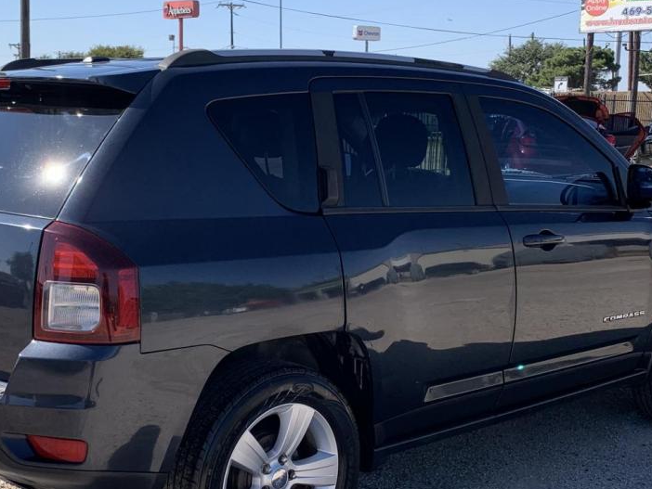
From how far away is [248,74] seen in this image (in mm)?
3521

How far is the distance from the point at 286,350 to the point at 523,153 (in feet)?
5.41

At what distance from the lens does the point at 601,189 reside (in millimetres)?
4747

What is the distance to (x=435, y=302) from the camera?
3.79m

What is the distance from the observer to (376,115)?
3888 millimetres

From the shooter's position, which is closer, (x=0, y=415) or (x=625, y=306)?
(x=0, y=415)

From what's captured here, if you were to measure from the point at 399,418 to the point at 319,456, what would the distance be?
0.42 meters

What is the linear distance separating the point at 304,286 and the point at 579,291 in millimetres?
1625

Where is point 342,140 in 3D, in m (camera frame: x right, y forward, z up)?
(0.06, 3.71, 0.38)

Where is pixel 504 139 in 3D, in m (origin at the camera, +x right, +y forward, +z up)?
(0.76, 4.39, 0.45)

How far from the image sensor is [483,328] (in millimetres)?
4014

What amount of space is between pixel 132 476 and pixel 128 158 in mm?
969

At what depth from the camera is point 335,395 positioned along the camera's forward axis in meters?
3.44

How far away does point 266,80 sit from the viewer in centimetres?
355

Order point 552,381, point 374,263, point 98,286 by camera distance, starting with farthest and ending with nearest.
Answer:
1. point 552,381
2. point 374,263
3. point 98,286

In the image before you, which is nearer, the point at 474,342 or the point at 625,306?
the point at 474,342

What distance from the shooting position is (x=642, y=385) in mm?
5114

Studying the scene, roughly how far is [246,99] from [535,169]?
5.28 ft

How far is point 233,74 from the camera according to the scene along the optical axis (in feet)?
11.4

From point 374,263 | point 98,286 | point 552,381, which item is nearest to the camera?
point 98,286

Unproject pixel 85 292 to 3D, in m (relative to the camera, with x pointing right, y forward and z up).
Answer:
(-0.70, 2.92, -0.14)

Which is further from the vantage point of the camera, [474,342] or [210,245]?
[474,342]

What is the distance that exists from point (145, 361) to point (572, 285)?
217 cm
